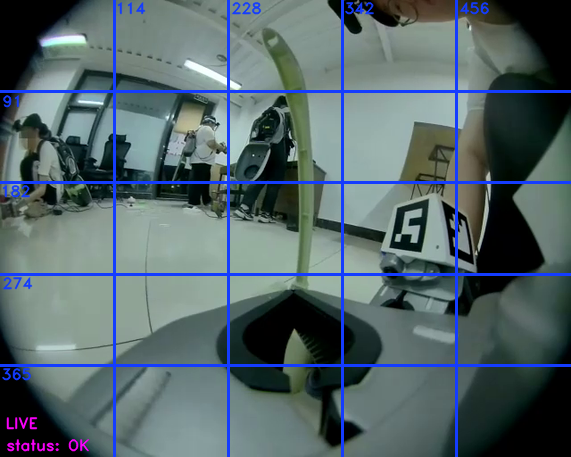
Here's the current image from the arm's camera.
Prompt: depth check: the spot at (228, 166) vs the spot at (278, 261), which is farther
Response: spot at (228, 166)

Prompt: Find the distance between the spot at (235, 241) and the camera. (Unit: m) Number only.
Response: 0.66

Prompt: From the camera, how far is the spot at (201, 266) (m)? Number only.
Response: 0.36

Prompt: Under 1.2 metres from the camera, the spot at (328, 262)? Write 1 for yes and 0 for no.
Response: 1

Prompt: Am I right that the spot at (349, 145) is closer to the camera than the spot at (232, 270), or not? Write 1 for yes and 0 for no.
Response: 0

